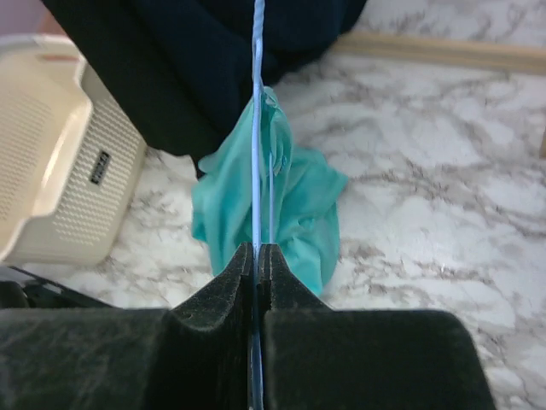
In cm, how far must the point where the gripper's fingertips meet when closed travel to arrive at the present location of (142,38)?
29.1

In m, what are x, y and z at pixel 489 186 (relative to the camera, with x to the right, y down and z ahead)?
(0.311, -0.029, 0.482)

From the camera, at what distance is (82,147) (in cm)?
52.7

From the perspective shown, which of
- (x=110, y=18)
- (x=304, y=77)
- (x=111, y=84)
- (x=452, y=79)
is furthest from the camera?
(x=304, y=77)

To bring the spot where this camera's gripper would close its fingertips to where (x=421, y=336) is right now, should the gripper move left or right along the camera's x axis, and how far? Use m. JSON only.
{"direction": "right", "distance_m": 0.021}

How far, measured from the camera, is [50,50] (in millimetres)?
585

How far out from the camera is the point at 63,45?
0.550m

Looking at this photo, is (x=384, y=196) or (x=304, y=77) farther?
(x=304, y=77)

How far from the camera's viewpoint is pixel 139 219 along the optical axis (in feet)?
2.115

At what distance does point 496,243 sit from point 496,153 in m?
0.135

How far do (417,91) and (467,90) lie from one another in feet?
0.243

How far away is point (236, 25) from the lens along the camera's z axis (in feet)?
1.252

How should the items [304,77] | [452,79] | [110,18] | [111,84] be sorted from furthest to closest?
[304,77] → [452,79] → [111,84] → [110,18]

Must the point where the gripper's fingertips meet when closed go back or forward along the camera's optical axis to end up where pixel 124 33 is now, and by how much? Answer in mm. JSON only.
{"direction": "forward", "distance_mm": 174}

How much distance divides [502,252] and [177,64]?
482mm

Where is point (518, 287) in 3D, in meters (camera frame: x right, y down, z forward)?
(0.324, 0.107, 0.441)

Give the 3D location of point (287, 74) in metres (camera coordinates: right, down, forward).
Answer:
(0.023, -0.247, 0.630)

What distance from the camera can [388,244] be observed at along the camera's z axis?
50.2 centimetres

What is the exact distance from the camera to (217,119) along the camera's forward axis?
46.1 cm

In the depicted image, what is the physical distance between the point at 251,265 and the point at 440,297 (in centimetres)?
43.8

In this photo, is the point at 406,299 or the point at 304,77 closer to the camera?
the point at 406,299

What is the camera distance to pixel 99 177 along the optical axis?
0.571 m

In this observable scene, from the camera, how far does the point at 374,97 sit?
56.7cm

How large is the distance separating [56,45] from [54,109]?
20.9 cm

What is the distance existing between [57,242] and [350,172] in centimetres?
47.5

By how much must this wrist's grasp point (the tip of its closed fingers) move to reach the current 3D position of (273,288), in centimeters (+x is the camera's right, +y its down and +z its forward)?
(0.6, 0.4, -5.8)

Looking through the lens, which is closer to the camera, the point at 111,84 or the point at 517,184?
the point at 111,84
